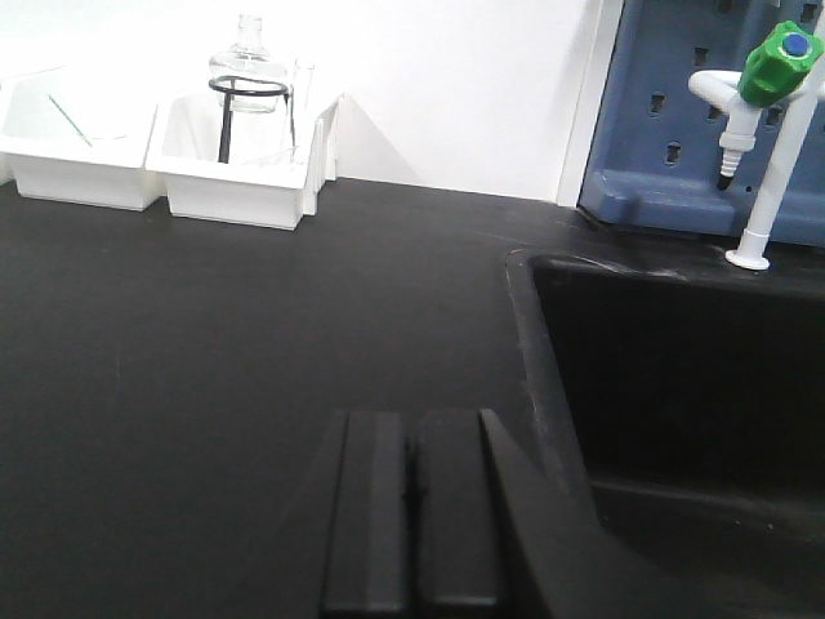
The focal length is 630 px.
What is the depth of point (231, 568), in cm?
28.6
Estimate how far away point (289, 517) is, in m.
0.09
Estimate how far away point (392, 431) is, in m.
0.11
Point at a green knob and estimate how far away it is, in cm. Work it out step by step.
Pixel: (774, 58)
Edges: (753, 49), (801, 83)
Size in the image = √((801 − 753)² + (83 − 49)²) = 59 px
Actual size ≈ 4.0 cm
Depth = focal length × actual size ÷ size in the image = 630 × 4.0 ÷ 59 = 42.7 cm
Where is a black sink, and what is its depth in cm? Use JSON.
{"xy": [685, 373], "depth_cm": 66.9}
